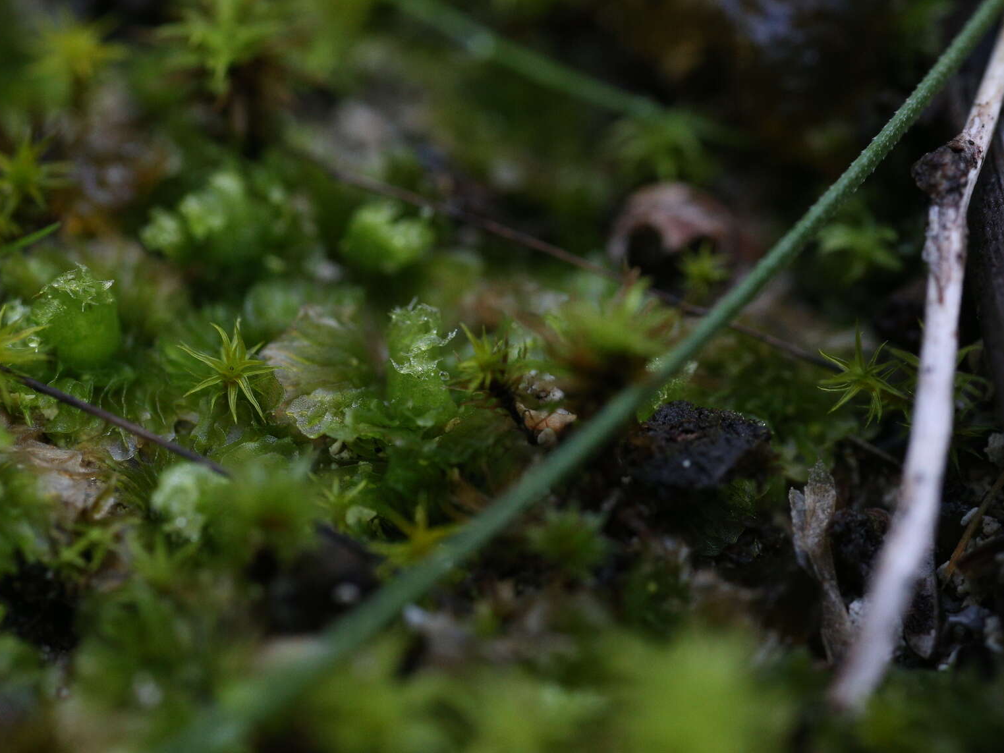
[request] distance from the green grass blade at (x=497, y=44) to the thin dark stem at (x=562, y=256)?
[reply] The straight-line distance between the green grass blade at (x=497, y=44) and the thin dark stem at (x=562, y=256) is 3 centimeters.
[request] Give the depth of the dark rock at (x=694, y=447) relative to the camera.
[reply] The range from the camera to the dark rock at (x=694, y=447) is 6 centimeters.
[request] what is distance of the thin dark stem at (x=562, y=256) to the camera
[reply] In camera coordinates, the thin dark stem at (x=562, y=256) has a depth of 7 centimeters.
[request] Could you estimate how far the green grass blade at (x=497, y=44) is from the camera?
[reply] Looking through the camera, the green grass blade at (x=497, y=44) is about 9 centimeters away.
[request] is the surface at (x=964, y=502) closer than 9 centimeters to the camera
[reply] Yep.
